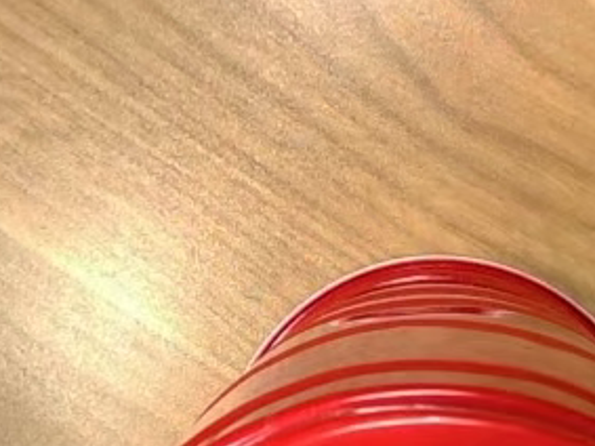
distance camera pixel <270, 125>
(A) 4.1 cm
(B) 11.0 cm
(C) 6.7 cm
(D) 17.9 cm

(D) 17.9 cm

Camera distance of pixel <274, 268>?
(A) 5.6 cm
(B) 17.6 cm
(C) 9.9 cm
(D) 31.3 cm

(B) 17.6 cm

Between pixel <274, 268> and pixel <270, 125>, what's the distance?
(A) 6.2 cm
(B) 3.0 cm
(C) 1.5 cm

(B) 3.0 cm

